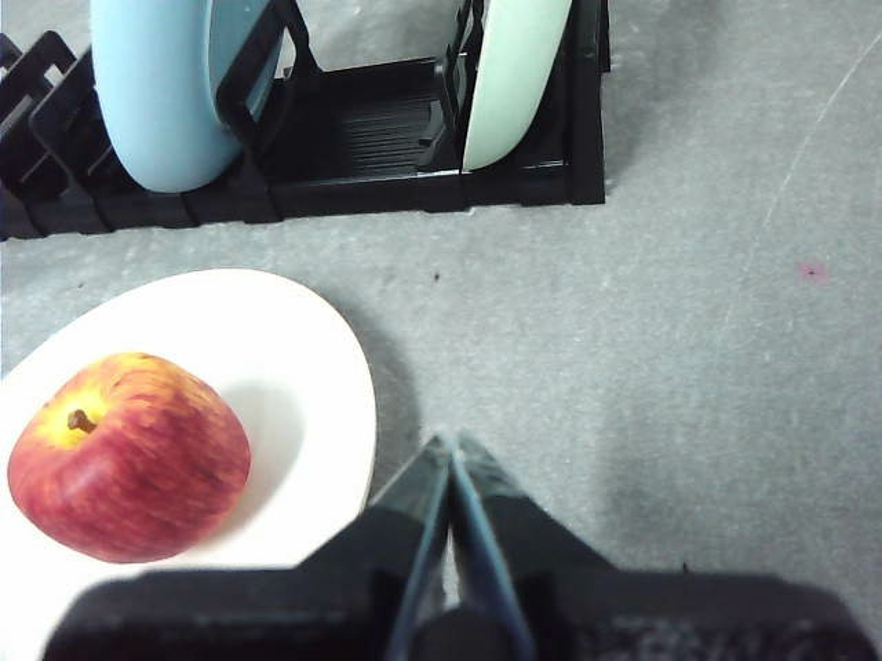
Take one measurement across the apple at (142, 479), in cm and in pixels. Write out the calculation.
Physical size ≈ 7.3 cm
Opposite edges: (61, 386), (197, 542)
Size in pixels = √((197 - 61)² + (542 - 386)²) = 207 px
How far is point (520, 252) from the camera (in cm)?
29.6
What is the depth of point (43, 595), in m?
0.243
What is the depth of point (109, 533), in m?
0.201
